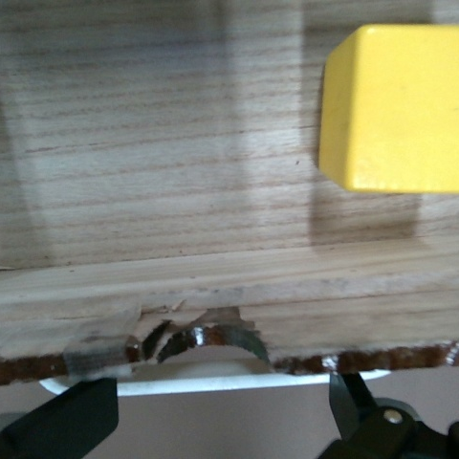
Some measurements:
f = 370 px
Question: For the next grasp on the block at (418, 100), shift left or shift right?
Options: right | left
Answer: right

